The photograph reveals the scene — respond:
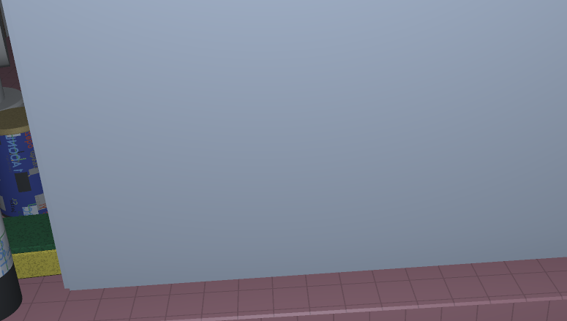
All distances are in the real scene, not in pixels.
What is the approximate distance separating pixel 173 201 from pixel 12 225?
0.190 m

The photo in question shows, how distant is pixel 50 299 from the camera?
0.621 metres

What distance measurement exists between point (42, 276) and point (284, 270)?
0.231m

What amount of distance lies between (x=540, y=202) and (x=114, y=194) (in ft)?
1.237

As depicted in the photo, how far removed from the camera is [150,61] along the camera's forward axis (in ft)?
1.787

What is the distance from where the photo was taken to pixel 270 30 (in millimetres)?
539

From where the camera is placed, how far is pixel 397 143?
1.925 feet

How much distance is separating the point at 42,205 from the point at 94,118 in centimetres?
22.8

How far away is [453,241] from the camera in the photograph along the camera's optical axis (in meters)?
0.632

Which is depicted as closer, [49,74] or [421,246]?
[49,74]

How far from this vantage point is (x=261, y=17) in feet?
1.753

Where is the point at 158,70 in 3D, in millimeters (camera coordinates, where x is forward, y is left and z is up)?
(548, 100, 72)

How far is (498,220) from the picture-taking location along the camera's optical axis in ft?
2.050

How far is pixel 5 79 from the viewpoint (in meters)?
1.223

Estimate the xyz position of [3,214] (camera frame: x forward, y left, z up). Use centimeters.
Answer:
(75.5, 30.8, -5.9)

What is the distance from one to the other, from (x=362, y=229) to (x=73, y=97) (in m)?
0.274

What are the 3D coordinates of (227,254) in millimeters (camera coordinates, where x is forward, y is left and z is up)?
(625, 50, -86)

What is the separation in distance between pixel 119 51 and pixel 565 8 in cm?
35.3

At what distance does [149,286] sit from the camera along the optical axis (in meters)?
0.632
